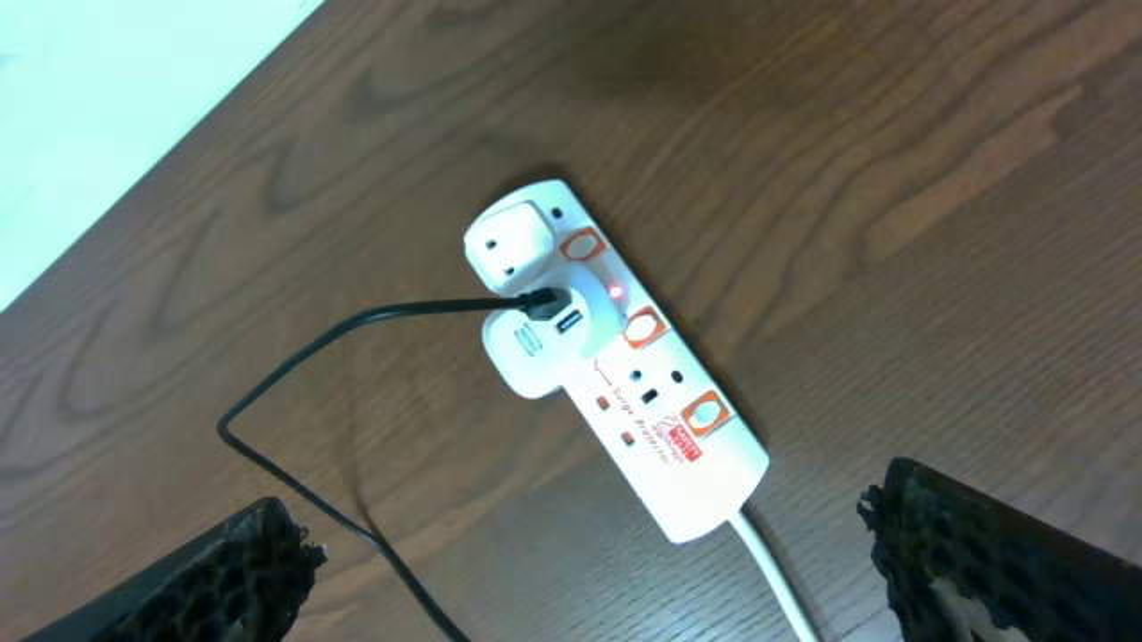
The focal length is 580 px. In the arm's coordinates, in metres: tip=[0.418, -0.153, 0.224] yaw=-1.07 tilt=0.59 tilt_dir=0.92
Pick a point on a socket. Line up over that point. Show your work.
Socket: pixel (636, 386)
Spot straight below the gripper: (675, 428)
Offset right in the image ~ -0.019 m
Offset up in the image ~ 0.021 m
Image right, in the arm's axes = (cos(yaw), sin(yaw)) = (cos(-1.07), sin(-1.07)) = (0.480, -0.877)
Image up, in the arm's axes = (-sin(yaw), cos(yaw)) = (0.877, 0.480)
Move = offset right * image right + offset up * image up = -0.019 * (0.480, -0.877) + 0.021 * (0.877, 0.480) = (0.009, 0.027) m
New position = tip + move = (0.418, -0.153) + (0.009, 0.027) = (0.427, -0.126) m
Distance to move = sqrt(0.009**2 + 0.027**2) = 0.028 m
Lined up to begin with (within 0.02 m)? 0.028 >= 0.02, so no
